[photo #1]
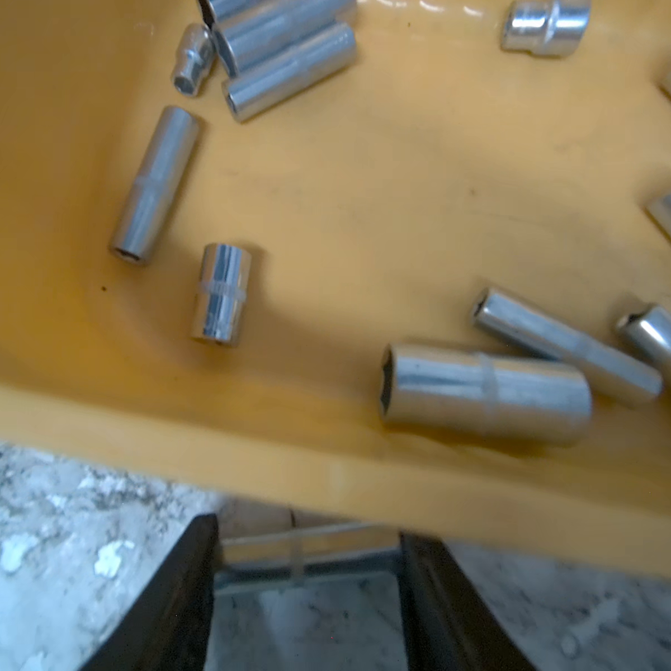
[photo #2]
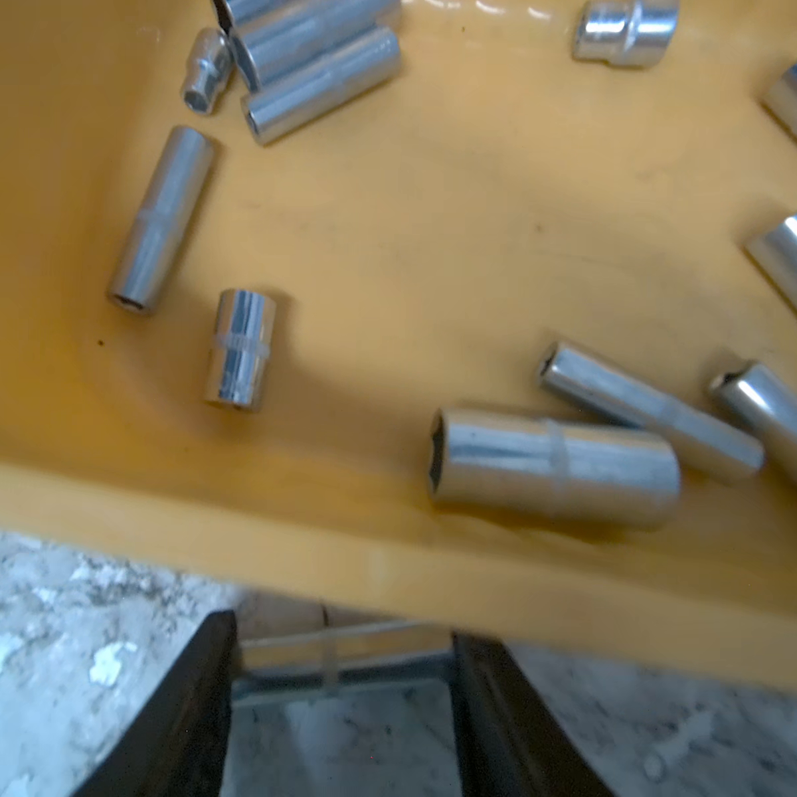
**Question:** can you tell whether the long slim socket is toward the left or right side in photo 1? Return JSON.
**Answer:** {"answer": "left"}

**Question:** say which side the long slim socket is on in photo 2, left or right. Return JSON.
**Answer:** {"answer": "left"}

